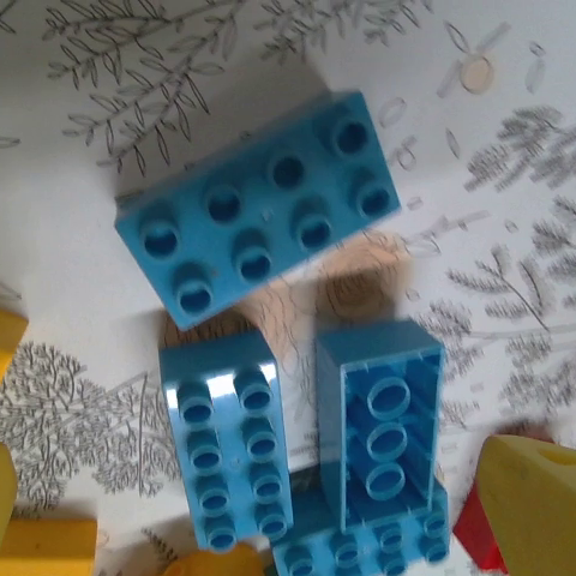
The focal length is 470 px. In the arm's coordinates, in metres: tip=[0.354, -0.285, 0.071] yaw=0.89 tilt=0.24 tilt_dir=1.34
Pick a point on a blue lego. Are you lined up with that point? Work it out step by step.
Blue lego: pixel (279, 197)
Where the gripper would land: (217, 377)
Gap right in the image ≈ 0.016 m
Gap up in the image ≈ 0.047 m
Image right, in the arm's axes = (cos(yaw), sin(yaw)) = (cos(0.89), sin(0.89)) = (0.629, 0.777)
Image up, in the arm's axes = (-sin(yaw), cos(yaw)) = (-0.777, 0.629)
Move = gap right × image right + gap up × image up = 0.016 × (0.629, 0.777) + 0.047 × (-0.777, 0.629) = (-0.026, 0.042) m
Target = tip + move = (0.354, -0.285) + (-0.026, 0.042) = (0.328, -0.243) m
Length of the move = √((-0.026)² + 0.042²) = 0.049 m
Lined up (within 0.02 m)? 0.049 ≥ 0.02, so no
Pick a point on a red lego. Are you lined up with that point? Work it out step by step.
Red lego: pixel (471, 528)
Where the gripper would land: (217, 377)
Gap right in the image ≈ 0.103 m
Gap up in the image ≈ -0.093 m
Image right, in the arm's axes = (cos(yaw), sin(yaw)) = (cos(0.89), sin(0.89)) = (0.629, 0.777)
Image up, in the arm's axes = (-sin(yaw), cos(yaw)) = (-0.777, 0.629)
Move = gap right × image right + gap up × image up = 0.103 × (0.629, 0.777) + (-0.093) × (-0.777, 0.629) = (0.137, 0.022) m
Target = tip + move = (0.354, -0.285) + (0.137, 0.022) = (0.491, -0.263) m
Length of the move = √(0.137² + 0.022²) = 0.139 m
Lined up (within 0.02 m)? 0.139 ≥ 0.02, so no
